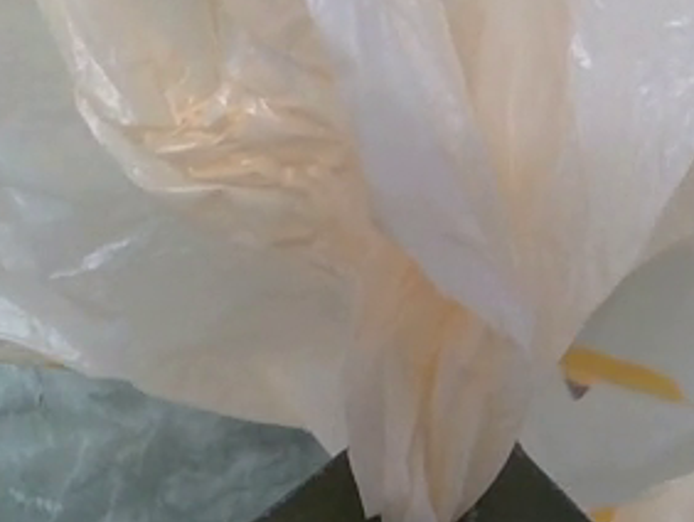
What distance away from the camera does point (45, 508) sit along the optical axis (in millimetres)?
270

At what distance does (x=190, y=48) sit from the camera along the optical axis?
16.9 centimetres

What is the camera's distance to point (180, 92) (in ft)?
0.564

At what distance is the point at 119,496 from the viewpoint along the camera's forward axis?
27.4 centimetres

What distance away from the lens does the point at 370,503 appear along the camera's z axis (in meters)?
0.092

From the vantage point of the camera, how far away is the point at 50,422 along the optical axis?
269 mm
